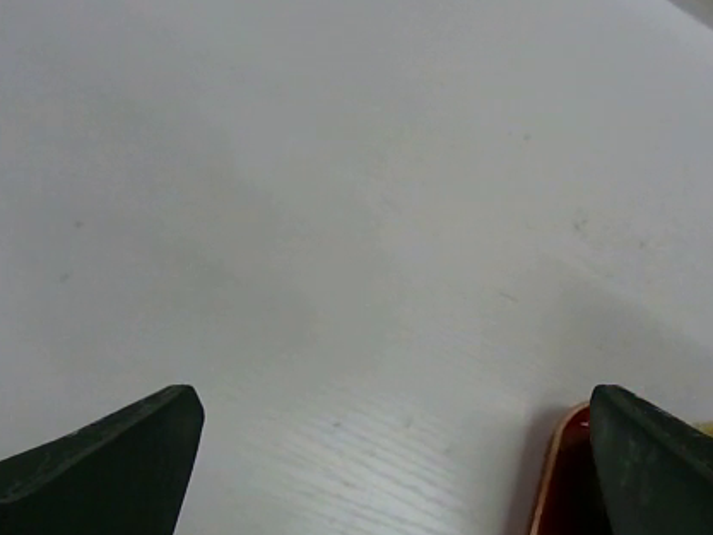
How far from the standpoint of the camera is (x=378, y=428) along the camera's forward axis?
0.981 feet

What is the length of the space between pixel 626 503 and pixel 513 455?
0.202 metres

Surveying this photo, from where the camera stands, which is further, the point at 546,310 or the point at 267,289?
the point at 546,310

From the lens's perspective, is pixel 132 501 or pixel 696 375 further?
pixel 696 375

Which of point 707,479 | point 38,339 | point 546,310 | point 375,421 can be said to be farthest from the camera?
point 546,310

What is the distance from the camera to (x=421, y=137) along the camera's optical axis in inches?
14.33

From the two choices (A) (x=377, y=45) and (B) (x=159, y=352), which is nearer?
(B) (x=159, y=352)

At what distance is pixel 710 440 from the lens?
9.9cm

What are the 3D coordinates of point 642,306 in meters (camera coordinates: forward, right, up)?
(0.365, 0.162, -0.022)

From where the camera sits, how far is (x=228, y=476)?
0.903ft

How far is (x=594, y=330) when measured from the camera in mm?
350

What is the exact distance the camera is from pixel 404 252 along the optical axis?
33.6 cm

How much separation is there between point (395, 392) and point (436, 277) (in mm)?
64

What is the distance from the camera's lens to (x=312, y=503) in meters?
0.279

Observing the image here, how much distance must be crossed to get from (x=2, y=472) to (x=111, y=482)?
0.018 m

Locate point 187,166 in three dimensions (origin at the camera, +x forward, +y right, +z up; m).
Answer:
(0.321, -0.077, 0.046)

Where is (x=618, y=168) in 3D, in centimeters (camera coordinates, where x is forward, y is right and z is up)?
(39.6, 15.8, 6.0)

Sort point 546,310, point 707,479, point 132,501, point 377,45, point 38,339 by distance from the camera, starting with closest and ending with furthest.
point 707,479 < point 132,501 < point 38,339 < point 546,310 < point 377,45

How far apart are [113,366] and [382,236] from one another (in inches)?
5.41

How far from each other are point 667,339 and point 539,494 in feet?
0.424

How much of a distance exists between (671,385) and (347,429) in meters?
0.187

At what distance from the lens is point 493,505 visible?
300mm

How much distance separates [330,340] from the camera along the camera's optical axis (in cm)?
30.8
